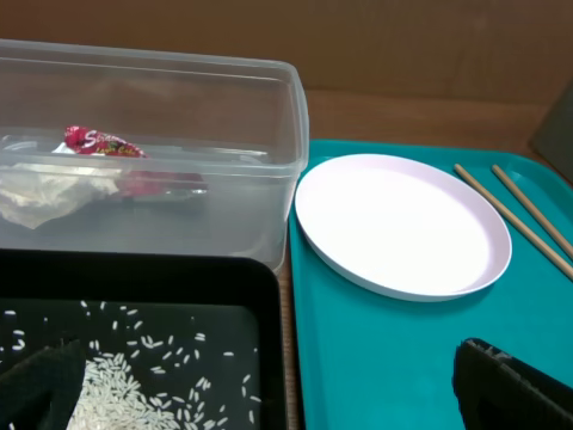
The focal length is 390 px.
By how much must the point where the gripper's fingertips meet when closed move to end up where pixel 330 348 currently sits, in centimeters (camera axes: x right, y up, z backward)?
(3.4, -5.5, -16.5)

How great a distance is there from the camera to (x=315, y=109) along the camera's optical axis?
21.40 inches

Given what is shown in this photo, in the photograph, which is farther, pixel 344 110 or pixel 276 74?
pixel 344 110

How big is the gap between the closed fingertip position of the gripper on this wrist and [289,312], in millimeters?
184

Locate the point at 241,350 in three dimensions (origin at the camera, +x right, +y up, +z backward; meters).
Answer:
(-0.029, -0.088, -0.250)

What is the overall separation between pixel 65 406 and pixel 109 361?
0.164m

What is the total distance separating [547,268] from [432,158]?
0.168 meters

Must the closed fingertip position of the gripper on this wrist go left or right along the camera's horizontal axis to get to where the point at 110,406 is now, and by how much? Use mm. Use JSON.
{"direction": "left", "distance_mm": 94}

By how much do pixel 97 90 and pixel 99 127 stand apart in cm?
4.1

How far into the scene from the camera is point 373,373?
250 millimetres

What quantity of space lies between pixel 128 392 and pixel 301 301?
12.1cm

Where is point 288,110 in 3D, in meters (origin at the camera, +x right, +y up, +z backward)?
(0.001, 0.090, -0.336)

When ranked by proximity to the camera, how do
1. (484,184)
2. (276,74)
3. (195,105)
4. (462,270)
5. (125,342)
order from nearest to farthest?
(125,342), (462,270), (276,74), (195,105), (484,184)

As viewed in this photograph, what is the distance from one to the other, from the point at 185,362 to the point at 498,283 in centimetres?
25.4

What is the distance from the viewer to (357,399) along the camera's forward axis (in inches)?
9.28

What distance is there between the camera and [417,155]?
0.452m

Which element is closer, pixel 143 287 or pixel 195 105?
pixel 143 287

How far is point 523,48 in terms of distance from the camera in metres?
0.577

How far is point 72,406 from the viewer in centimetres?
8.9

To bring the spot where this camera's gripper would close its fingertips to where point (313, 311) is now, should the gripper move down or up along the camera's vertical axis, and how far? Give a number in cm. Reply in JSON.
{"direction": "down", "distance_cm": 3.5}

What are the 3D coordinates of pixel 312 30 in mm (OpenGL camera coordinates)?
(36, 259, -545)

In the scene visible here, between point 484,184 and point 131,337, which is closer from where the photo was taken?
point 131,337

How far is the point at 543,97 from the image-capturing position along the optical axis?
63.1 centimetres

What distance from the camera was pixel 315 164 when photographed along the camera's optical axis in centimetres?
42.5

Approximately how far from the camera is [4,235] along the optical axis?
0.908 ft

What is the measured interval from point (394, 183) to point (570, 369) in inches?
8.19

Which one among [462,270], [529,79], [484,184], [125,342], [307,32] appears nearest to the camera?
[125,342]
